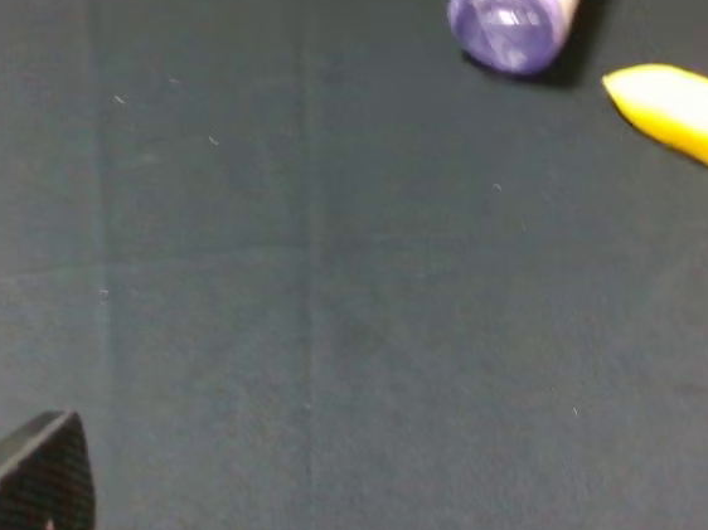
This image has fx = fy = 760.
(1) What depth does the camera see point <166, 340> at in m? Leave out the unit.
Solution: 0.372
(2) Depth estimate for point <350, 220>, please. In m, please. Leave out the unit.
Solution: 0.401
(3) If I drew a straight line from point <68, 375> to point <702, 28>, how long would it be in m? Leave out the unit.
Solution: 0.404
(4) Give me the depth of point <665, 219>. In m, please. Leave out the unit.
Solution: 0.398
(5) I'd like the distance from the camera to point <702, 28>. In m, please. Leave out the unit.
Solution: 0.459
